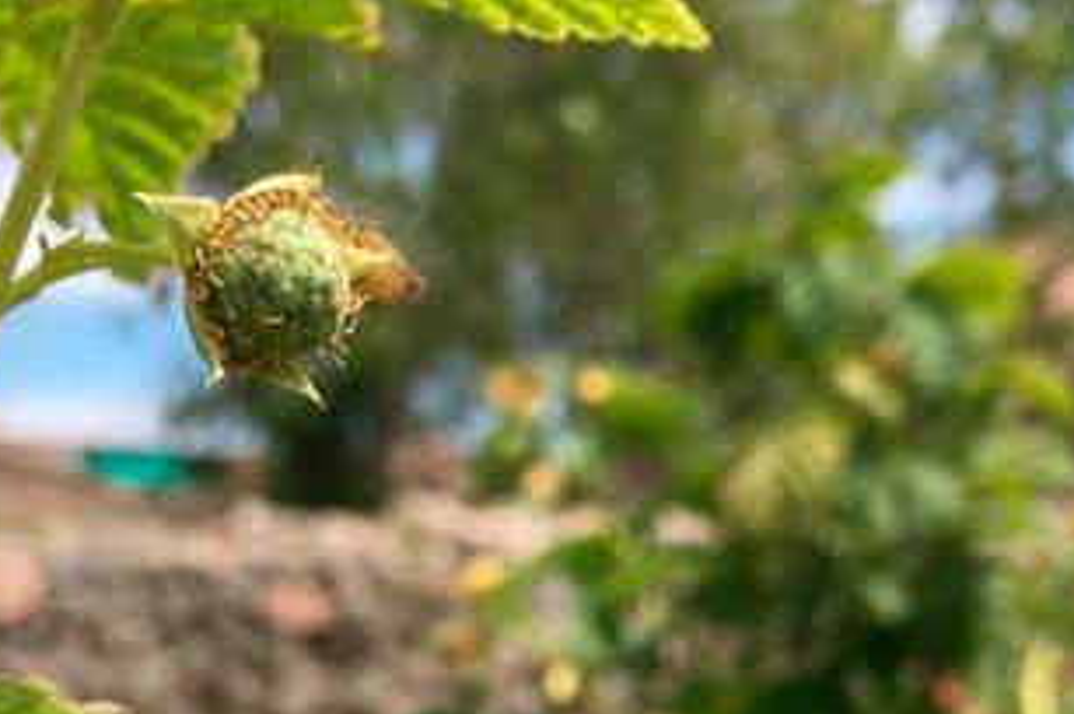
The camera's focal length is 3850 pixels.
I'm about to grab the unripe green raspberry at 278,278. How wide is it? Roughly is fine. About 13 millimeters.
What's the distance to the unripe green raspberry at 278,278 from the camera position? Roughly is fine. About 239 millimeters.
